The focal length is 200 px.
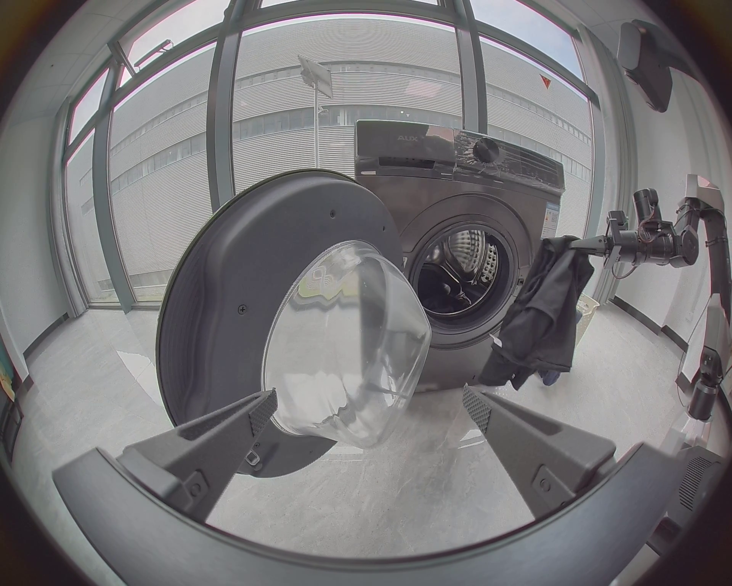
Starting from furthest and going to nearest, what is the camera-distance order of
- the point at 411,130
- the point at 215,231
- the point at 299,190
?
the point at 411,130 → the point at 299,190 → the point at 215,231

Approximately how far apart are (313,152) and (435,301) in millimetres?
1036

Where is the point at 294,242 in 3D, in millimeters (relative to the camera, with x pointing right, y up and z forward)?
(-63, 44, 166)

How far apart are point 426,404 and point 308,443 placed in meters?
0.551

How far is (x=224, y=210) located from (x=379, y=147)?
1.156 ft

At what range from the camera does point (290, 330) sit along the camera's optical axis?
0.184 meters

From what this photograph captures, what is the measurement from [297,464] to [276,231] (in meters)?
0.312

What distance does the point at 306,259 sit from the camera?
0.184 m

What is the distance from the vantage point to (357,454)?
0.496m

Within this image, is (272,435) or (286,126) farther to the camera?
(286,126)

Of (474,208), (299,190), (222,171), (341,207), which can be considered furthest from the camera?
(222,171)

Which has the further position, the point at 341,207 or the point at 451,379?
the point at 451,379

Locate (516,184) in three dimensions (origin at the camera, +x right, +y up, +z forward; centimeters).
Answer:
(37.1, 26.5, 37.6)

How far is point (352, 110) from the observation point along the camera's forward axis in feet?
2.833

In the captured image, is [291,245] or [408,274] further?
[408,274]

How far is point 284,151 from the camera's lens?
95.3 centimetres

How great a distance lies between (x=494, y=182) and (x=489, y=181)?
0.015 meters

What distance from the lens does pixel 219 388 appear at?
0.408 feet

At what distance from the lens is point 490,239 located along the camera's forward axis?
0.489 metres

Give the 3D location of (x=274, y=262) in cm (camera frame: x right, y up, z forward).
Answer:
(-7.5, 2.5, 15.3)

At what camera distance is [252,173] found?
988 mm

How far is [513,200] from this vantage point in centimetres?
39.7

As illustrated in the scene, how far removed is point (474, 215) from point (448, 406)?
0.648 metres
